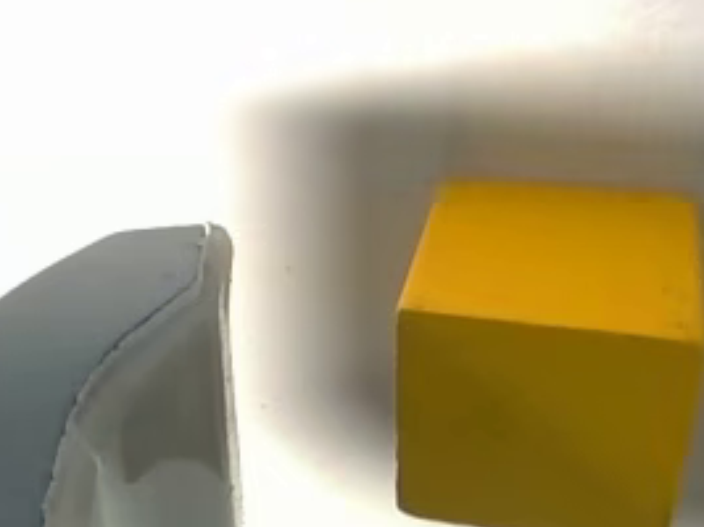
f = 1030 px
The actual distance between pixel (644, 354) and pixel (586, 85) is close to 46 mm.
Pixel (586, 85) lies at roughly 164 mm from the camera.
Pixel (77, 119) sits 187 mm from the camera.
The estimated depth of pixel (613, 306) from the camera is 144 mm.
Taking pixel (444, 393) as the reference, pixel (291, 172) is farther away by 33 mm.
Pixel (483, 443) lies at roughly 153 mm from the camera.
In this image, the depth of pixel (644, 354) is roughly 140 mm.
